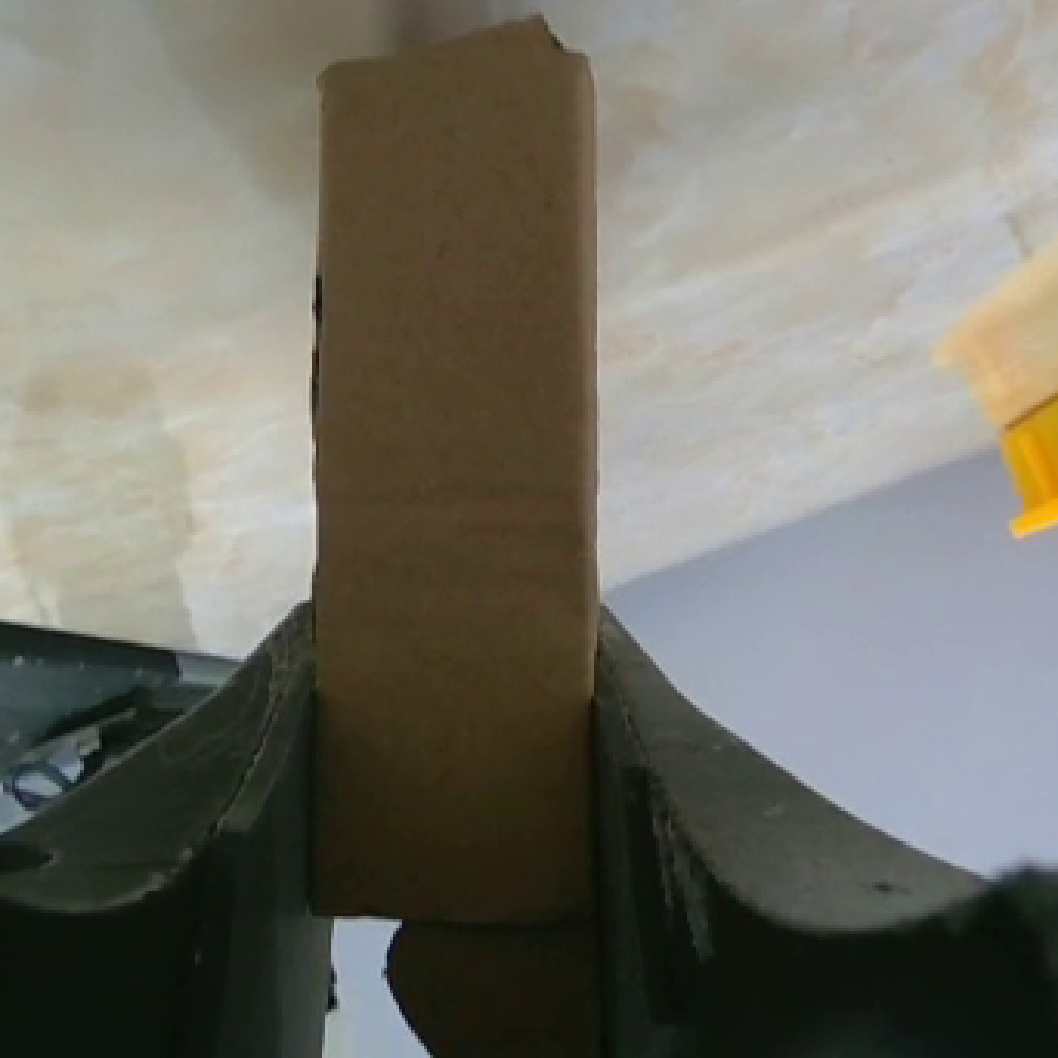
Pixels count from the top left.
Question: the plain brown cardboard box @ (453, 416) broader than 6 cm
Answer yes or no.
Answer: No

